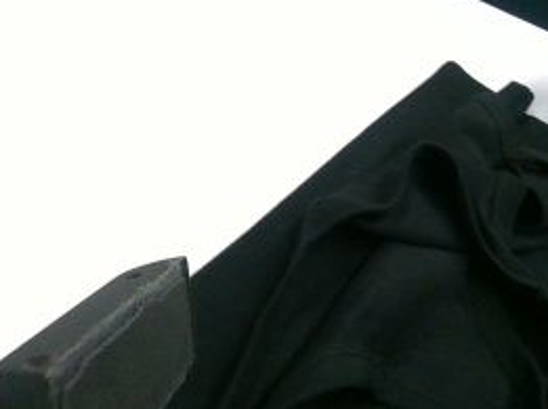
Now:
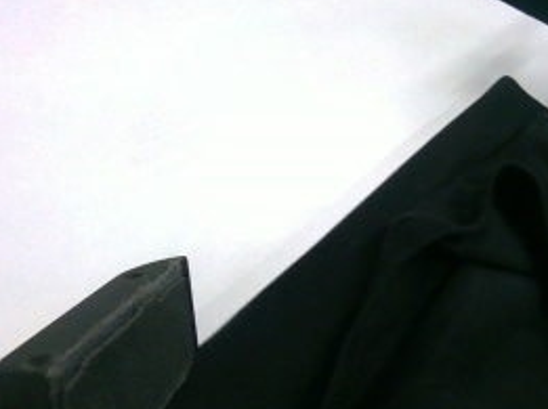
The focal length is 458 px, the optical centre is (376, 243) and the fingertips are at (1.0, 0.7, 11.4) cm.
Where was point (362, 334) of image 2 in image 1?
[280, 311]
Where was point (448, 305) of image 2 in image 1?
[365, 280]
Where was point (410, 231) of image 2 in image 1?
[323, 213]
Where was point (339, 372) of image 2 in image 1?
[252, 346]
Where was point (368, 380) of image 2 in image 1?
[286, 354]
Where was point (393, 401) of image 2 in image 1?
[304, 371]
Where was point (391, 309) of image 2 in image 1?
[312, 287]
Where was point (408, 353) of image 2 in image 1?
[324, 327]
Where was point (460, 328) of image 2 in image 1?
[375, 301]
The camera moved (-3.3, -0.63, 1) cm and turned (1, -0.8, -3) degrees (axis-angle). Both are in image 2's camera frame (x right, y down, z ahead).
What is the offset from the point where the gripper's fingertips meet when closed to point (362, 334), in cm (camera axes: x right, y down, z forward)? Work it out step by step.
In image 1: (280, 311)
Lens distortion: small
Without the rotation = (280, 311) rotated by (-1, 0.8, 3) degrees = (283, 314)
Disparity in x = 283 - 362 = -79 px
Pixels from centre = 283 - 376 = -93 px
Depth = (focal length * move right - pixels from centre * move ahead) / disparity = (458 * (-3.3) - (-93) * 1) / (-79) = (-1511.4 - (-93)) / (-79) = -1418.4 / (-79) = 18.0 cm
Right of the camera = (x - centre x) * depth / focal length = (362 - 376) * 18.0 / 458 = -0.6 cm
Down from the camera = (y - centre y) * depth / focal length = (334 - 243) * 18.0 / 458 = 3.6 cm
Offset = (right, down, depth) - fingertips = (-0.6, 3.6, 18.0) - (1.0, 0.7, 11.4) = (-1.6, 2.9, 6.6) cm
Between the fingers? no
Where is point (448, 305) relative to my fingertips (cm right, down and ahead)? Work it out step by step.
In image 1: (365, 280)
Lens distortion: small
Without the rotation = (365, 280) rotated by (-1, 0.8, 3) degrees = (369, 288)
Disparity in x = 369 - 448 = -79 px
Pixels from centre = 369 - 376 = -7 px
Depth = (focal length * move right - pixels from centre * move ahead) / disparity = (458 * (-3.3) - (-7) * 1) / (-79) = (-1511.4 - (-7)) / (-79) = -1504.4 / (-79) = 19.0 cm
Right of the camera = (x - centre x) * depth / focal length = (448 - 376) * 19.0 / 458 = 3.0 cm
Down from the camera = (y - centre y) * depth / focal length = (305 - 243) * 19.0 / 458 = 2.6 cm
Offset = (right, down, depth) - fingertips = (3.0, 2.6, 19.0) - (1.0, 0.7, 11.4) = (2.0, 1.9, 7.6) cm
Between the fingers? no
